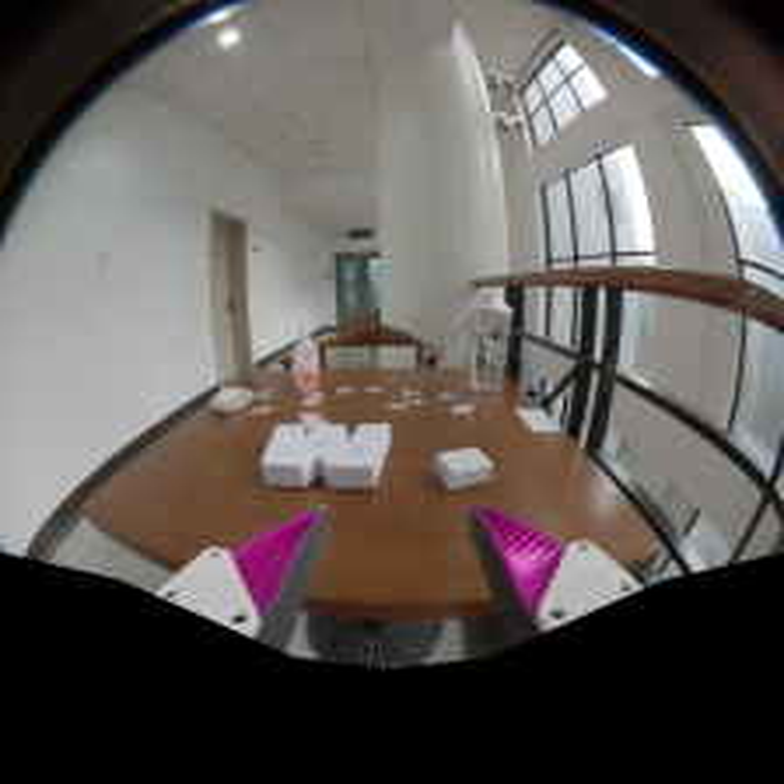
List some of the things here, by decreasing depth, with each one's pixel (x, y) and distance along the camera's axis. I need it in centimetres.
1. wooden chair: [369, 334], 136.4 cm
2. clear plastic bottle: [306, 355], 63.5 cm
3. clear plastic bottle: [491, 320], 55.8 cm
4. white computer mouse: [229, 400], 53.3 cm
5. white paper scrap: [533, 418], 49.9 cm
6. white box: [467, 467], 32.4 cm
7. white box: [288, 460], 32.0 cm
8. white box: [358, 463], 31.8 cm

